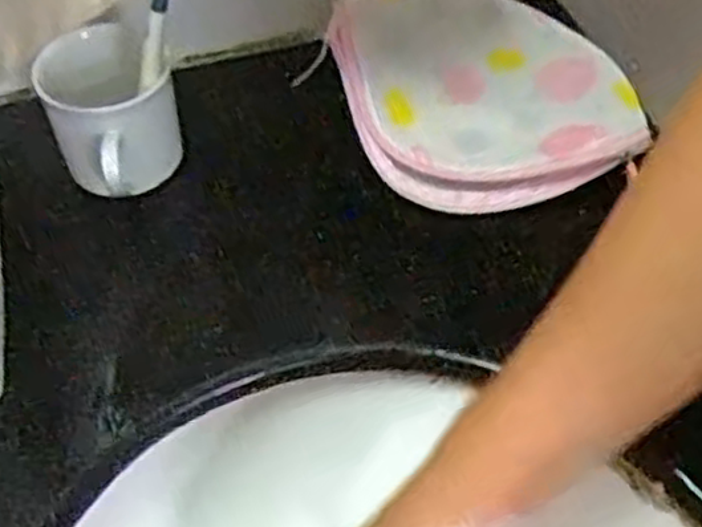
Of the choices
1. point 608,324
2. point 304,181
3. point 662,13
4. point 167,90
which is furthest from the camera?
point 662,13

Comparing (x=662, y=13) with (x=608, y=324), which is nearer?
(x=608, y=324)

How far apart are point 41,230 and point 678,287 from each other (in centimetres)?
34.9

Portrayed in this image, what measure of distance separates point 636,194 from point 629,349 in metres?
0.063

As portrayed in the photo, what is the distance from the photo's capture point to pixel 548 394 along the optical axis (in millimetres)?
371

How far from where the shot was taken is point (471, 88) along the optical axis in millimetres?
589

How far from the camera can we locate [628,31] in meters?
0.730

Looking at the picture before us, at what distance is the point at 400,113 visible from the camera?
22.33 inches

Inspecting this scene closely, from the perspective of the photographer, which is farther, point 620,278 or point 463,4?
point 463,4

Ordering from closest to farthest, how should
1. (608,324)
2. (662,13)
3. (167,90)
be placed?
1. (608,324)
2. (167,90)
3. (662,13)

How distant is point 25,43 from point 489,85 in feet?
0.974

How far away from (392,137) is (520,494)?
257 millimetres

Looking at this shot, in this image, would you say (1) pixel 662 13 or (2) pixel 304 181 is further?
(1) pixel 662 13

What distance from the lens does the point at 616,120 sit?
1.850 ft

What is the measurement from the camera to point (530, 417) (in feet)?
1.216

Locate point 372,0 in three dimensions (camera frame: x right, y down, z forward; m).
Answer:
(0.014, -0.174, 0.600)

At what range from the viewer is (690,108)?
0.362 meters

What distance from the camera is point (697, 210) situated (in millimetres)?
361

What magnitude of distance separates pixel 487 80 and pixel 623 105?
8.7 cm

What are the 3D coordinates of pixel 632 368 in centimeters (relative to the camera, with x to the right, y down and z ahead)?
(11.4, 4.3, 36.9)

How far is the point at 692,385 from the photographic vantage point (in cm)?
37.1

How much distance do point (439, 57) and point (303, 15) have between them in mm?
103

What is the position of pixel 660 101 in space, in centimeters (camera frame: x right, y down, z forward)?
(26.0, -13.6, 76.7)
